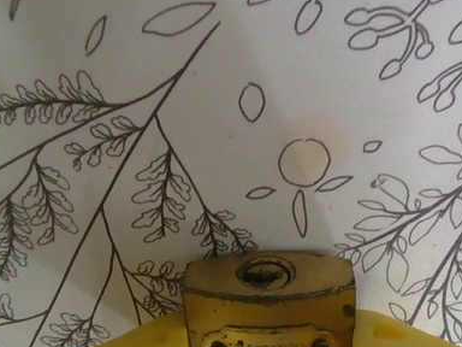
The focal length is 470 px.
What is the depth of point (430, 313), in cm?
9.4
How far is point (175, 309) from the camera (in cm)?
9.3
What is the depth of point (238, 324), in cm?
8.2
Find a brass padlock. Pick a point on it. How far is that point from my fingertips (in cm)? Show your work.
Where the fingertips would meet: at (270, 337), depth: about 9.4 cm
Brass padlock: at (270, 299), depth: about 8.0 cm
Ahead = object depth - fingertip depth = 8.0 - 9.4 = -1.4 cm
Right of the fingertips: about 0.0 cm
Down from the fingertips: about -1.2 cm
Total distance = sqrt(ahead^2 + right^2 + down^2) = sqrt((-1.4)^2 + 0.0^2 + (-1.2)^2) = 1.8 cm
